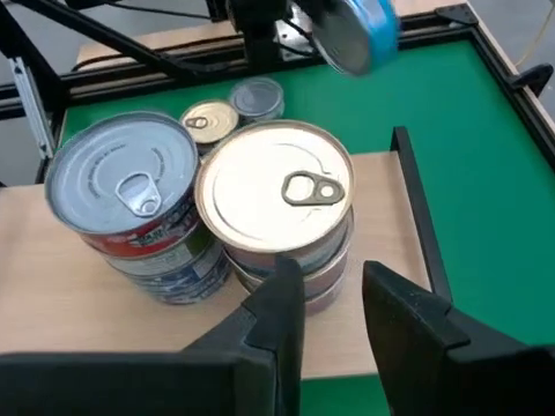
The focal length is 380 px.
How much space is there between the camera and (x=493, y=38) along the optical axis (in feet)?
2.10

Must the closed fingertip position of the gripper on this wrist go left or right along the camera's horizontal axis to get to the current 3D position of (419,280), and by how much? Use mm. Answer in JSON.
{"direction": "right", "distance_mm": 94}

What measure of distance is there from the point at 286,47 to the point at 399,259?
19.05 inches

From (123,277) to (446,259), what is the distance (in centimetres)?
36.4

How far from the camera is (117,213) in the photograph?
0.682ft

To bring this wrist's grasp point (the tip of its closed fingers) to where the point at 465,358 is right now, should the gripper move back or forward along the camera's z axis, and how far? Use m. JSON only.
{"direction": "back", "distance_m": 0.056}

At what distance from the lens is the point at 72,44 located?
725mm

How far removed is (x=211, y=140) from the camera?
1.756ft

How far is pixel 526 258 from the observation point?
43.9 centimetres

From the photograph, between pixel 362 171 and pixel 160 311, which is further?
pixel 362 171

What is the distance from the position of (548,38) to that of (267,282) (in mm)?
2587

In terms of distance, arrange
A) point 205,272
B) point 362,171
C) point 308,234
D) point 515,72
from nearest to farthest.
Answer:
point 308,234, point 205,272, point 362,171, point 515,72

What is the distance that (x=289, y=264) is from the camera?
10.4cm

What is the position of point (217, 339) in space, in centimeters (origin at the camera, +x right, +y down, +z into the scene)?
(-1.0, 2.2, 6.3)

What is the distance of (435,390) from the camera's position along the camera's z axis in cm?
5.9

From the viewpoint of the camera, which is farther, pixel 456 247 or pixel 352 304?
pixel 456 247

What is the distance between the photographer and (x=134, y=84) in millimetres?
667

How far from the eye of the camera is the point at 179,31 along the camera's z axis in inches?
29.12

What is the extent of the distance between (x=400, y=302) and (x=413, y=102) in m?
0.59

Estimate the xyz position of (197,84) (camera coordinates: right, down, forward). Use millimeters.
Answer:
(-139, -215, 665)

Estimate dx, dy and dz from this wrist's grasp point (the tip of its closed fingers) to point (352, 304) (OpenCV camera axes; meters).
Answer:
(0.040, 0.055, 0.176)

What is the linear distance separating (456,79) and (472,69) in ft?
0.12

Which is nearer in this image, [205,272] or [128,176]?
[128,176]

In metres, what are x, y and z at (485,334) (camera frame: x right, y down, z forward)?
(0.035, 0.021, 0.061)

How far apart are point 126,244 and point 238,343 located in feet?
0.56

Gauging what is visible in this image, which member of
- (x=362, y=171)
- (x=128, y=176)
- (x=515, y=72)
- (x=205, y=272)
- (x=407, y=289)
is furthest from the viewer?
(x=515, y=72)

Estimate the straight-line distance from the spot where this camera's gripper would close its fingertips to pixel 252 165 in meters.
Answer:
0.12
